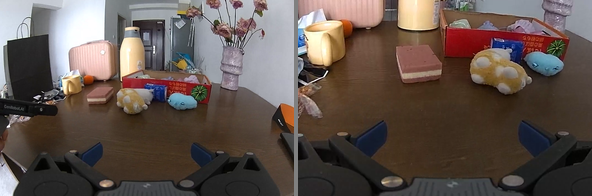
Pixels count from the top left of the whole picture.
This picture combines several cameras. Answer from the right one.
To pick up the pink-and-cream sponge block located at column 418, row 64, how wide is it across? approximately 7.6 centimetres
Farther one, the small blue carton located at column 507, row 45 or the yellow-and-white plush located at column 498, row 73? the small blue carton
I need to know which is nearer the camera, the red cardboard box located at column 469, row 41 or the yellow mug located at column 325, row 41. the yellow mug
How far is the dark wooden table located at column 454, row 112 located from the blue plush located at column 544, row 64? approximately 24.2 centimetres
